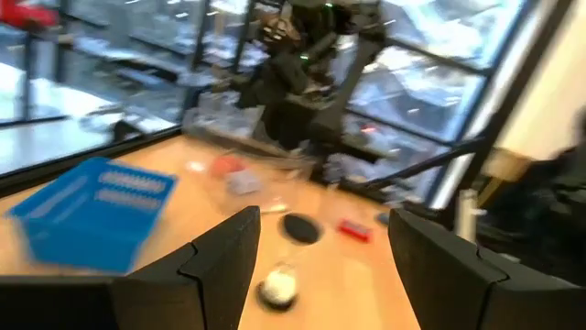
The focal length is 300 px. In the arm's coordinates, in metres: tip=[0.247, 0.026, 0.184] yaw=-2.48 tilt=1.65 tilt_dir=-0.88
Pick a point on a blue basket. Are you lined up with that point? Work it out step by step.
Blue basket: pixel (88, 216)
Where the gripper would land if lowered straight down: below the picture
Error right in the picture ≈ -0.215 m
Error up in the picture ≈ 0.232 m
Picture right, in the arm's axes = (cos(yaw), sin(yaw)) = (cos(-2.48), sin(-2.48)) = (-0.789, -0.614)
Picture up, in the arm's axes = (-sin(yaw), cos(yaw)) = (0.614, -0.789)
Move = error right * picture right + error up * picture up = -0.215 * (-0.789, -0.614) + 0.232 * (0.614, -0.789) = (0.312, -0.051) m
New position = tip + move = (0.247, 0.026) + (0.312, -0.051) = (0.559, -0.025) m
Length of the move = sqrt(0.312^2 + (-0.051)^2) = 0.316 m
Lined up (within 0.02 m)? 0.316 >= 0.02, so no
